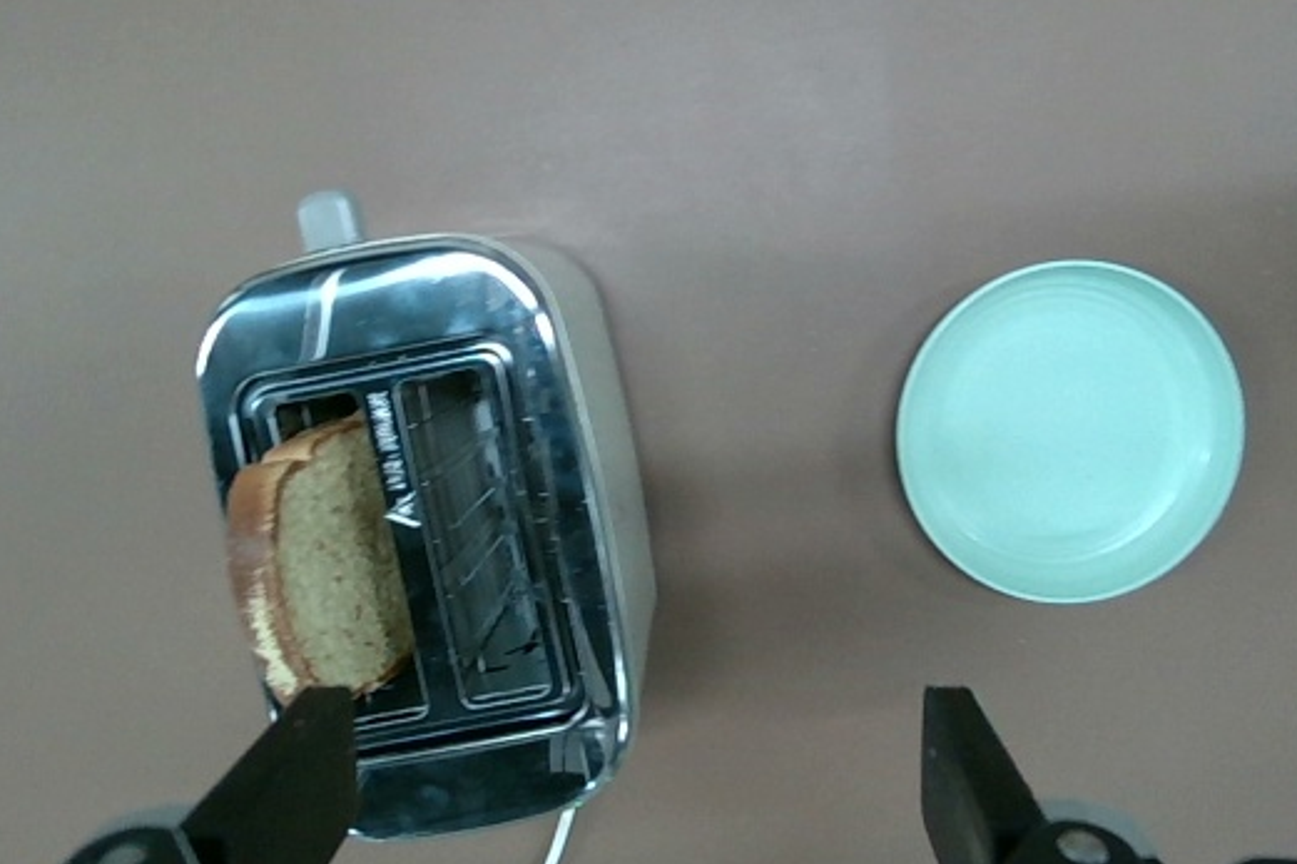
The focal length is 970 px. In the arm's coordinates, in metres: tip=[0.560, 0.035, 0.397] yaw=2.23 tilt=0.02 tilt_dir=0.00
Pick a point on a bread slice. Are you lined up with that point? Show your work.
Bread slice: pixel (314, 573)
Where the gripper would land: (695, 375)
Offset right in the image ≈ -0.141 m
Offset up in the image ≈ -0.045 m
Image right, in the arm's axes = (cos(yaw), sin(yaw)) = (cos(2.23), sin(2.23)) = (-0.612, 0.790)
Image up, in the arm's axes = (-sin(yaw), cos(yaw)) = (-0.790, -0.612)
Move = offset right * image right + offset up * image up = -0.141 * (-0.612, 0.790) + (-0.045) * (-0.790, -0.612) = (0.122, -0.084) m
Target = tip + move = (0.560, 0.035) + (0.122, -0.084) = (0.682, -0.049) m
Distance to move = sqrt(0.122^2 + (-0.084)^2) = 0.148 m
Lined up (within 0.02 m)? 0.148 >= 0.02, so no
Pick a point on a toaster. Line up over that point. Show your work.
Toaster: pixel (464, 342)
Where the gripper would land: (695, 375)
Offset right in the image ≈ -0.087 m
Offset up in the image ≈ 0.040 m
Image right, in the arm's axes = (cos(yaw), sin(yaw)) = (cos(2.23), sin(2.23)) = (-0.612, 0.790)
Image up, in the arm's axes = (-sin(yaw), cos(yaw)) = (-0.790, -0.612)
Move = offset right * image right + offset up * image up = -0.087 * (-0.612, 0.790) + 0.040 * (-0.790, -0.612) = (0.022, -0.093) m
Target = tip + move = (0.560, 0.035) + (0.022, -0.093) = (0.582, -0.058) m
Distance to move = sqrt(0.022^2 + (-0.093)^2) = 0.096 m
Already lined up (within 0.02 m)? 0.096 >= 0.02, so no
